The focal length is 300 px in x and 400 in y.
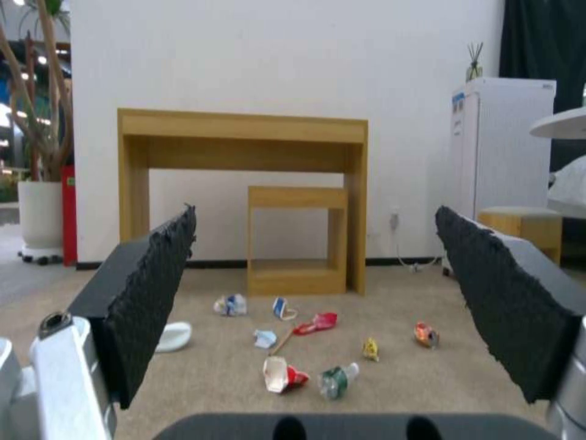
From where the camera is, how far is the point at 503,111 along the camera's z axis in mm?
1843

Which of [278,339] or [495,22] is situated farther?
[495,22]

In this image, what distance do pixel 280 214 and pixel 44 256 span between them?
1.795m

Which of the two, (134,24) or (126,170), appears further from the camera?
(134,24)

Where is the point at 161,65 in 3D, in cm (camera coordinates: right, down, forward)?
(-94.7, -82.6, 209.4)

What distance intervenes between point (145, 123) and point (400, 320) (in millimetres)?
1492

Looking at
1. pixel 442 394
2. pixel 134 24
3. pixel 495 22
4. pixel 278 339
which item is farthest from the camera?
pixel 495 22

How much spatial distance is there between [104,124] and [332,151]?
1610mm

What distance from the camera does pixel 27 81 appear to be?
2.490m

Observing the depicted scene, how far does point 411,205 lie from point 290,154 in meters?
1.118

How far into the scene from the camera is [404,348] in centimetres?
117.2

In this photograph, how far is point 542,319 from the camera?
0.080 meters

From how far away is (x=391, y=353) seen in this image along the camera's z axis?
1.130 meters

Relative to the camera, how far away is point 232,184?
87.79 inches

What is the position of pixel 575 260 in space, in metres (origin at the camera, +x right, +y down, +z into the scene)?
(2.361, 0.259, 2.432)

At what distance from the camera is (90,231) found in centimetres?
207.2

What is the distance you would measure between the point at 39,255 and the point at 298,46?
2.271m

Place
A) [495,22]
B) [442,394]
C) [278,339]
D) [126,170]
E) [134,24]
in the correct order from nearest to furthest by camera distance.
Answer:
[442,394] → [278,339] → [126,170] → [134,24] → [495,22]

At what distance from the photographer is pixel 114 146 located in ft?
6.809

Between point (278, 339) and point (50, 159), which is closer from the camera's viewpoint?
point (278, 339)

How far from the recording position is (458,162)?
6.523ft

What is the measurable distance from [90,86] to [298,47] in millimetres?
1495

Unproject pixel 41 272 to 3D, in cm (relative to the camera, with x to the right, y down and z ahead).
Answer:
(-173.6, 27.4, 200.7)
